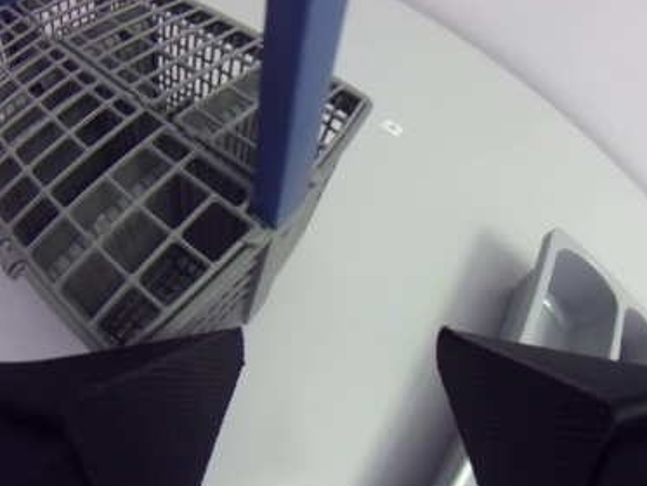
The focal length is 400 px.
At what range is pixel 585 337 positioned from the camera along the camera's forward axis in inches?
10.08

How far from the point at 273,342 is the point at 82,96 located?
167mm

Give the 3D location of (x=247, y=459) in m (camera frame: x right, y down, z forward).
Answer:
(-0.043, 0.119, 0.191)

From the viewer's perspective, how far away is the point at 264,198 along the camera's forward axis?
0.119m

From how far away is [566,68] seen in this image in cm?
43.5

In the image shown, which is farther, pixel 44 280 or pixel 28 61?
pixel 28 61

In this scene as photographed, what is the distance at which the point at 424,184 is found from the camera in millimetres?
318

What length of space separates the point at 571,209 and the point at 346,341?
0.299 metres

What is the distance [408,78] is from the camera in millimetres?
389

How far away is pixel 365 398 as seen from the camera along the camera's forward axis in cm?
22.5

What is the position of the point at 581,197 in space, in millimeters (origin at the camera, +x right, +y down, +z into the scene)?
(298, -52, 384)

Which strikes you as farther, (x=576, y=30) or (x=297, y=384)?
(x=576, y=30)

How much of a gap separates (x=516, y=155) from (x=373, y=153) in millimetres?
174

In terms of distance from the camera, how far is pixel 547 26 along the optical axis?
0.411m

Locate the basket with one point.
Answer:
(101, 169)

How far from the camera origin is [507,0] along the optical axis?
419 millimetres

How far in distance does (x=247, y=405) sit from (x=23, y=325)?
0.148 meters

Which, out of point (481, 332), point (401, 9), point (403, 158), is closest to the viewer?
point (481, 332)
